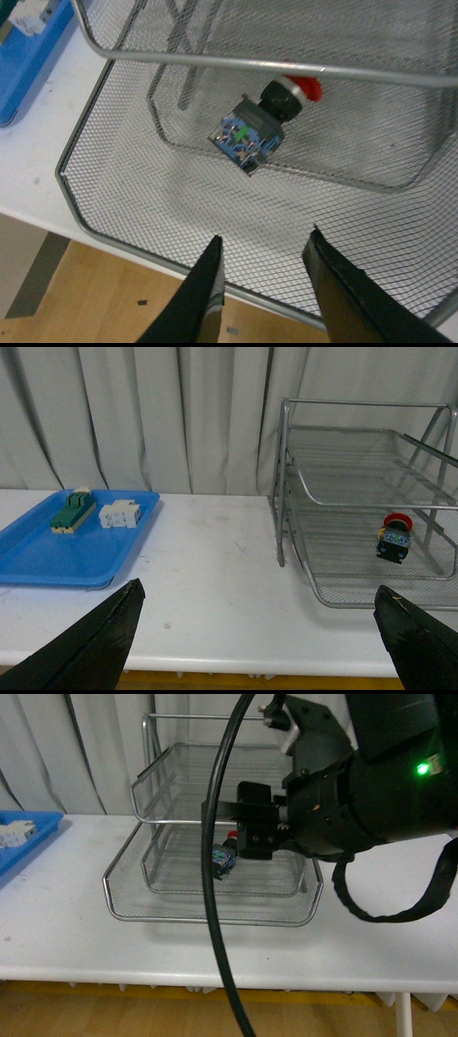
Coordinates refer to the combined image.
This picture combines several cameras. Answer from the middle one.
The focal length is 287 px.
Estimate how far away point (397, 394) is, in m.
0.597
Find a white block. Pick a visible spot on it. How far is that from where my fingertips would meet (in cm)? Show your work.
Where the fingertips would meet: at (254, 583), depth ≈ 10.2 cm
White block: at (120, 515), depth ≈ 59.7 cm
Ahead = object depth - fingertip depth = 59.7 - 10.2 = 49.5 cm
Right of the fingertips ≈ -23.7 cm
Down from the fingertips ≈ -3.7 cm
Straight-line distance = √(ahead² + right² + down²) = √(49.5² + (-23.7)² + (-3.7)²) = 55.0 cm
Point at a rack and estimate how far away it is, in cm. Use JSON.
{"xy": [284, 475], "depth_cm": 51.2}
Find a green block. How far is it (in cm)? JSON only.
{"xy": [72, 509], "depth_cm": 62.1}
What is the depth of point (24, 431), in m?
0.654
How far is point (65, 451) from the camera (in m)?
0.684
